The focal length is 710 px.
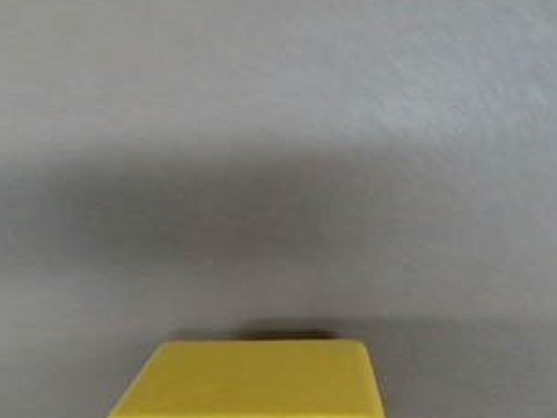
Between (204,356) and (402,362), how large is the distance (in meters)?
0.05

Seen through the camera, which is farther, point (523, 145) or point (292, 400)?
point (523, 145)

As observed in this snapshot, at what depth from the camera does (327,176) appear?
0.583ft

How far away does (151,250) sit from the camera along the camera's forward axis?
0.599 feet

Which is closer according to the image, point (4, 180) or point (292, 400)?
point (292, 400)

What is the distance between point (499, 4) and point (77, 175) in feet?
0.36

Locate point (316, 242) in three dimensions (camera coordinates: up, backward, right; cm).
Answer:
(-0.9, -17.9, 1.0)

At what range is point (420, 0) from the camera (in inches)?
6.79

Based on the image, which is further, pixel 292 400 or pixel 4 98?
pixel 4 98

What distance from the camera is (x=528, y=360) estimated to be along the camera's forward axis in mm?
178

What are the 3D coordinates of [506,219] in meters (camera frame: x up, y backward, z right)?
(-0.003, -0.175, 0.057)

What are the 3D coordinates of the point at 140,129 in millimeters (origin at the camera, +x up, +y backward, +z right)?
(19, -180, -34)

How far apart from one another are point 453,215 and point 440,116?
25 mm

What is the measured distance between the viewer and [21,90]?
181 mm

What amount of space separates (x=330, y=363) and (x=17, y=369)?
0.09 m

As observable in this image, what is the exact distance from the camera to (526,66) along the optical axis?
172 millimetres

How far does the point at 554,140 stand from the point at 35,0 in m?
0.13

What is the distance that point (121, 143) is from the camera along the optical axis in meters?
0.18

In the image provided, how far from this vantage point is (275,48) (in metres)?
0.18

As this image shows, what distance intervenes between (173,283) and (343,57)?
0.07 metres

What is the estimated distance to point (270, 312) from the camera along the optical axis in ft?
0.60
